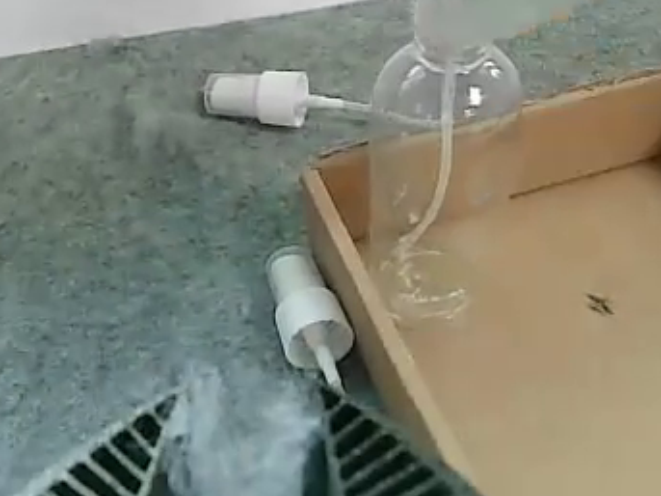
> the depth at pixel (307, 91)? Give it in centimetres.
The depth is 37.4 centimetres.
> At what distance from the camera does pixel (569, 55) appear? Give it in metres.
Close to 0.407 metres.
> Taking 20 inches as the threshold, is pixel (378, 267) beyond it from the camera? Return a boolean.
False
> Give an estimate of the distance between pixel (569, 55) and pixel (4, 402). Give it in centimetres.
Somewhere around 28.3 centimetres.
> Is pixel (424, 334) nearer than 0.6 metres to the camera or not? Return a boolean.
True
